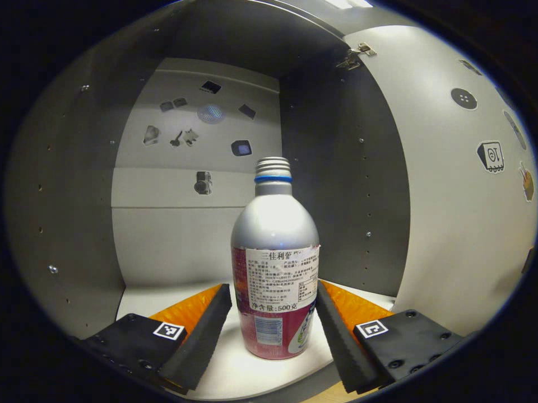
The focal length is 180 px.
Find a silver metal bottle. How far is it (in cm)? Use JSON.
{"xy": [274, 263], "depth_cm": 10.1}
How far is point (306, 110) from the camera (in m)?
0.325
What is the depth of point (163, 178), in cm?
26.2
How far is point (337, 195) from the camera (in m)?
0.271
